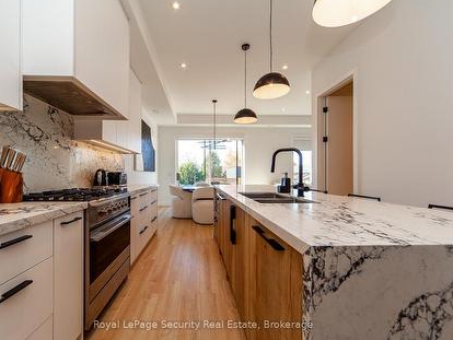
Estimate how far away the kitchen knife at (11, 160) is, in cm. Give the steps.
Opposite edges: (13, 149), (7, 168)
Actual size across the view ≈ 13.0 cm
Size in pixels = √((13 − 7)² + (168 − 149)²) = 20 px
Focal length ≈ 230 px
Depth = focal length × actual size / size in pixels = 230 × 13.0 / 20 = 149.5 cm
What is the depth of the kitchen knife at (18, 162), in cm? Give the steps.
Opposite edges: (21, 152), (15, 170)
Actual size across the view ≈ 12.8 cm
Size in pixels = √((21 − 15)² + (170 − 152)²) = 19 px
Depth = focal length × actual size / size in pixels = 230 × 12.8 / 19 = 154.9 cm
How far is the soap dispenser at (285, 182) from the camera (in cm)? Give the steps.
Opposite edges: (285, 172), (284, 193)
Actual size across the view ≈ 20.3 cm
Size in pixels = √((285 − 284)² + (193 − 172)²) = 21 px
Depth = focal length × actual size / size in pixels = 230 × 20.3 / 21 = 222.3 cm
